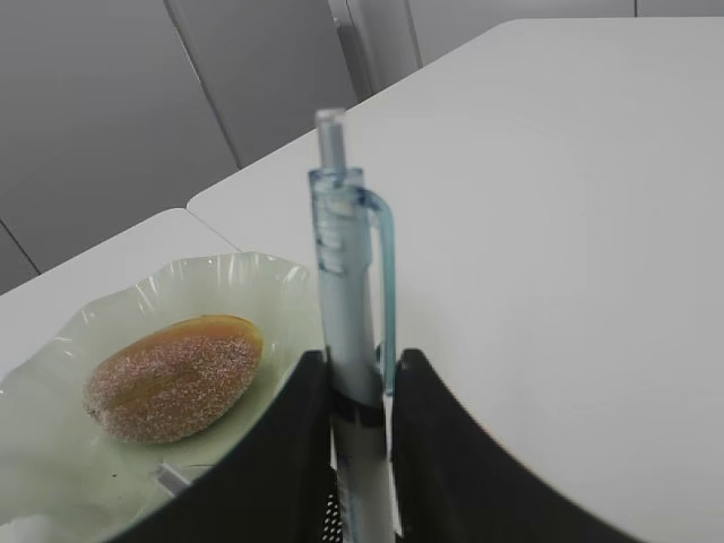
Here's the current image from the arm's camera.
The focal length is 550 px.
width of the bread at (173, 377), in centimeters? 6.5 cm
Camera distance of the bread at (173, 377), in centimeters? 32.4 cm
How far into the scene is the pen at (345, 284), counting from the camera, in centimeters? 10.4 cm
